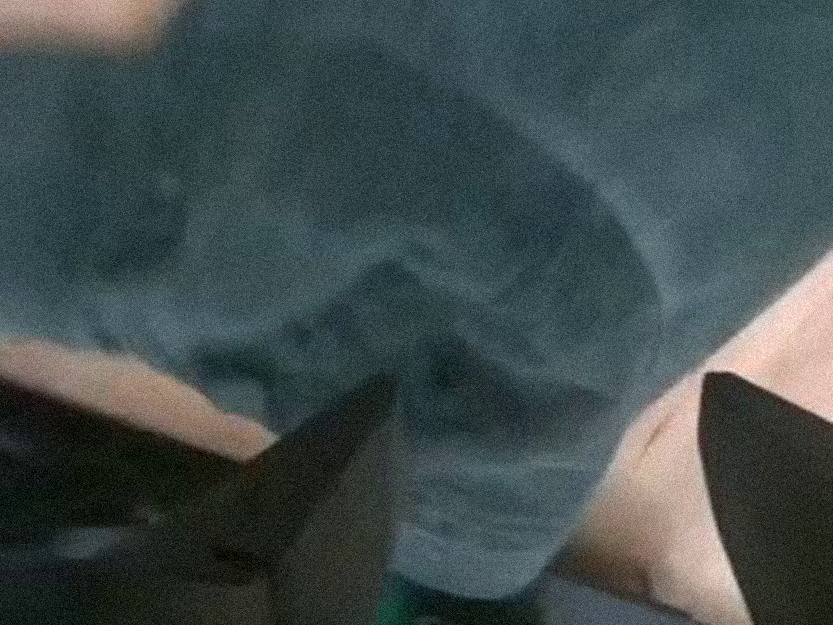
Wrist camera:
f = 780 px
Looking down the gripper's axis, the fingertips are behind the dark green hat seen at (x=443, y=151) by 5.1 cm.
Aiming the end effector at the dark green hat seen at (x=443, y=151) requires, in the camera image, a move up.
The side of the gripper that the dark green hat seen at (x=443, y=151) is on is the left.
